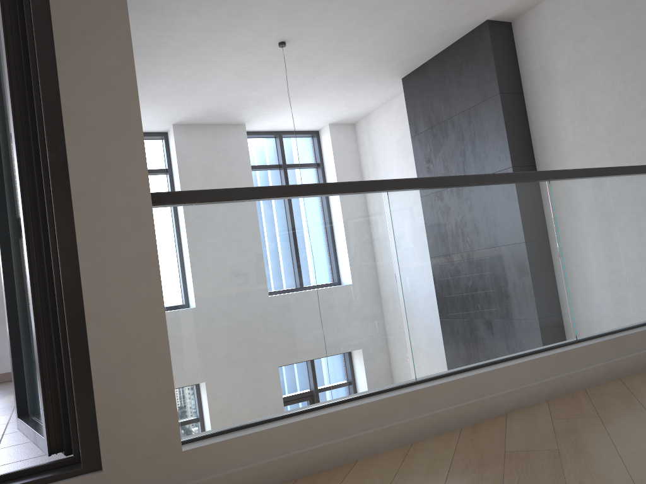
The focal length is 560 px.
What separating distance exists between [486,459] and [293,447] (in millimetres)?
686

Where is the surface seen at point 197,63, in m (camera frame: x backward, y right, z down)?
(-5.54, -1.24, -1.76)

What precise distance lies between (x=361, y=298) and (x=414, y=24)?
3.86 m

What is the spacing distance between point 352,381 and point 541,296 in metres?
1.14

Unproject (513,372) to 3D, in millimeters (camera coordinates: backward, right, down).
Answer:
(-2541, 867, 595)

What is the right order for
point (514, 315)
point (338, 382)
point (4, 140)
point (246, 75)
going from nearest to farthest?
point (338, 382) < point (4, 140) < point (514, 315) < point (246, 75)

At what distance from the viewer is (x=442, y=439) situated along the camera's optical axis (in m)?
2.24

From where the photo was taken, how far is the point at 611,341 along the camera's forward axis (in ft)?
9.34

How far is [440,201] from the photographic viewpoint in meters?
2.60

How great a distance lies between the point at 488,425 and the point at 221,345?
3.83ft

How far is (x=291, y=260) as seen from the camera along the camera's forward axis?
224cm

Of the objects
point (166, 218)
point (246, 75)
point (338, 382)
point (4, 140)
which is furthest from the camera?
point (246, 75)

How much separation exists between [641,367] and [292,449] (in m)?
1.96

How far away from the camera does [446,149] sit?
6.20 meters

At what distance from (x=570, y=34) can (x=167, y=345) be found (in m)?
4.72

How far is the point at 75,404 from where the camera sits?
1.78 meters

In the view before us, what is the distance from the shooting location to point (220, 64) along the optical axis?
5630mm

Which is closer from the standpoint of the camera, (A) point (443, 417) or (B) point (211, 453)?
(B) point (211, 453)

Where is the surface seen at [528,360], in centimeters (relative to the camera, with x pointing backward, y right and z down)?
(-259, 95, 55)

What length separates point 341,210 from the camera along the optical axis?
93.1 inches

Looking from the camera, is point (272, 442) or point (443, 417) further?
point (443, 417)

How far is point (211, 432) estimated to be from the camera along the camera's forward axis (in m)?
2.02

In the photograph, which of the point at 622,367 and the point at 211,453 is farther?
the point at 622,367
